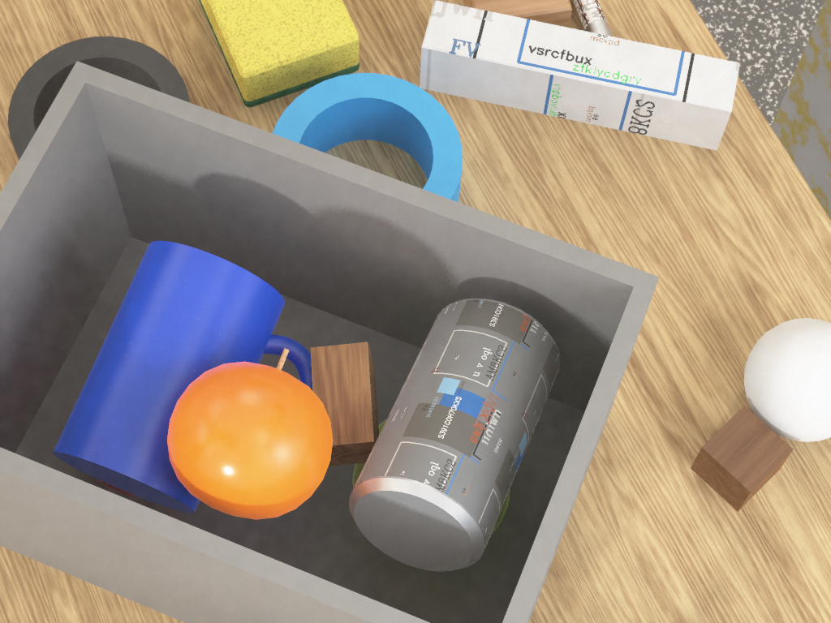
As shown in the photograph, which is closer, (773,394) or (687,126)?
(773,394)

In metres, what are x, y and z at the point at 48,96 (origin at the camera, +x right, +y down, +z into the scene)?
(-0.217, -0.127, 0.988)

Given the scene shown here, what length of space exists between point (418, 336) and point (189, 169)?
0.163 m

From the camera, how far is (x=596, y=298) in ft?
2.615

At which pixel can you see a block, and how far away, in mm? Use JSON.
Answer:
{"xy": [347, 398], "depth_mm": 791}

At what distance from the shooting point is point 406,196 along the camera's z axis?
787 millimetres

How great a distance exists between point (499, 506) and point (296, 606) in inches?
4.07

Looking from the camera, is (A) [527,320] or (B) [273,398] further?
(A) [527,320]

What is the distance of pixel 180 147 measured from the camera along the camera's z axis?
2.725 feet

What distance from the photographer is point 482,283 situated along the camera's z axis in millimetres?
831

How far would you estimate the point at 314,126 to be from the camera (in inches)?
37.50

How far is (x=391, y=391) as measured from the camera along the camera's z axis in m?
0.926

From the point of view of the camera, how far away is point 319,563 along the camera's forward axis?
0.885 meters

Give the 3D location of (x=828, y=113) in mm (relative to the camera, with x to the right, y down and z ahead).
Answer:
(420, -201, 1696)

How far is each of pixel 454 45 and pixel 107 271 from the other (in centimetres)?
23.8

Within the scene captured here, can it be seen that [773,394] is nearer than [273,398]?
No

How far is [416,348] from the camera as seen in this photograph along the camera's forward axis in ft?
3.074

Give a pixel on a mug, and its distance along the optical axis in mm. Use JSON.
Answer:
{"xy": [160, 358], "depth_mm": 780}

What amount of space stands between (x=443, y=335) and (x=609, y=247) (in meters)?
0.201
